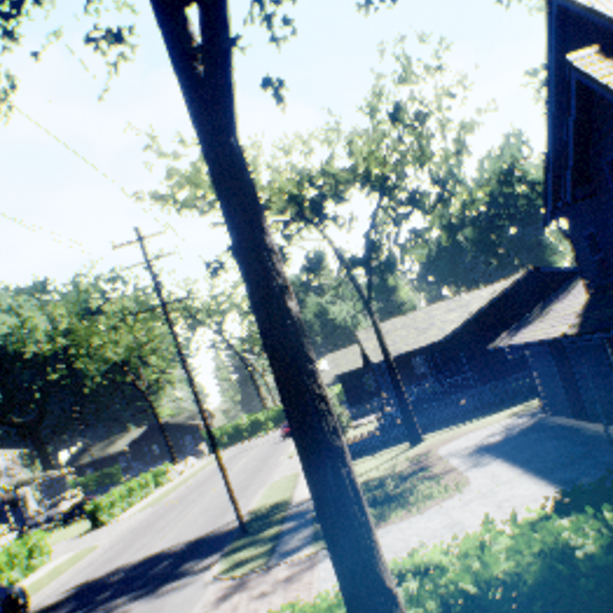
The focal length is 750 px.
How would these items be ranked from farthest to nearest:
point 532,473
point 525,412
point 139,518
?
point 139,518 → point 525,412 → point 532,473

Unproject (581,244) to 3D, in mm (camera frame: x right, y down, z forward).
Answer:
(7983, -1748, 20841)

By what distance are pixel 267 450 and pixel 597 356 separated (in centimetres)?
5003

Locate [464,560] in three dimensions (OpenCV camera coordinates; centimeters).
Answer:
(187, 298, 838)

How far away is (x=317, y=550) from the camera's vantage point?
68.2ft

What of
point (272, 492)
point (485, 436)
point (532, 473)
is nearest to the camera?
point (532, 473)

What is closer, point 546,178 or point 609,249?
point 609,249

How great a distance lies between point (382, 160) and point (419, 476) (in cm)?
1879

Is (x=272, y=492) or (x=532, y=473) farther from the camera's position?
(x=272, y=492)

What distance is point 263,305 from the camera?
7.86 metres

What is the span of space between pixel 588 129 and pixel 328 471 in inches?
437

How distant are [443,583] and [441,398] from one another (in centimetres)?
3818

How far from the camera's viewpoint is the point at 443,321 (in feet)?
147

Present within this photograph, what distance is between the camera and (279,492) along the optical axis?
3613 cm

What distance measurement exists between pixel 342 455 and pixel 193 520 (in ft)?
107

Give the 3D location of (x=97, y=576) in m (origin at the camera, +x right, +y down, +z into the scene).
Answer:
(-8.37, 11.21, 31.47)

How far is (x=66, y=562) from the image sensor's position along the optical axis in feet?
128

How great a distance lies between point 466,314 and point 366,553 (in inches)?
1519

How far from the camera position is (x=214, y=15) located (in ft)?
26.4

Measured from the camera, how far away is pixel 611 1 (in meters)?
15.2

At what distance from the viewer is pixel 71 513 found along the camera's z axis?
2555 inches

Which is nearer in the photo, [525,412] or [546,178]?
[546,178]

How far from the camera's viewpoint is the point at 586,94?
48.5ft
